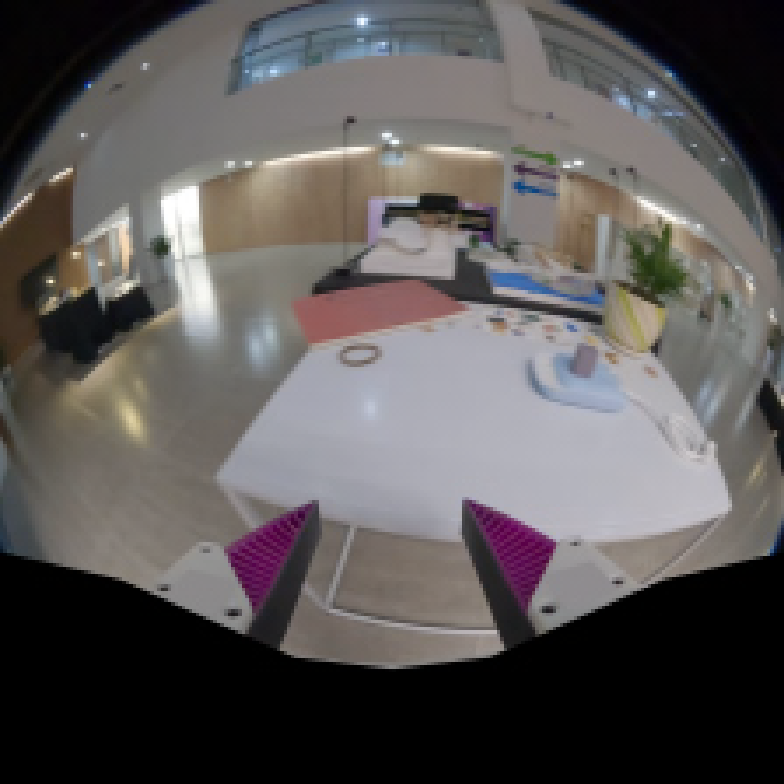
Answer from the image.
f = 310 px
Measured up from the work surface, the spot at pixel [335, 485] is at 0.0 cm.
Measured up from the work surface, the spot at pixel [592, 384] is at 3.5 cm.
